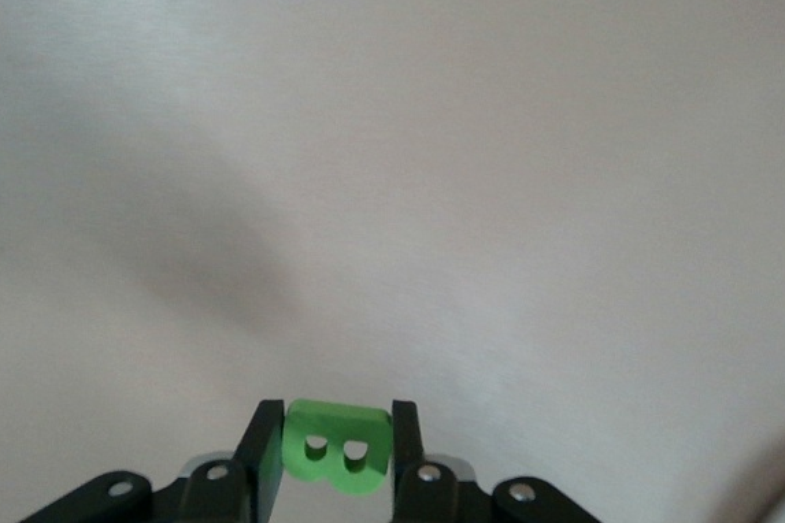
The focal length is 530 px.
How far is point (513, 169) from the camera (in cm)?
24.1
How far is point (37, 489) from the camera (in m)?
0.219
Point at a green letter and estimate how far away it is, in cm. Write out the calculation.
Pixel: (336, 447)
Endpoints: (331, 483), (341, 404)
Size in pixels = √((341 - 331)² + (483 - 404)²) = 80 px
Physical size ≈ 2.3 cm
Depth = focal length × physical size / size in pixels = 530 × 2.3 / 80 = 15.2 cm
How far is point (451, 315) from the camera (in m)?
0.244
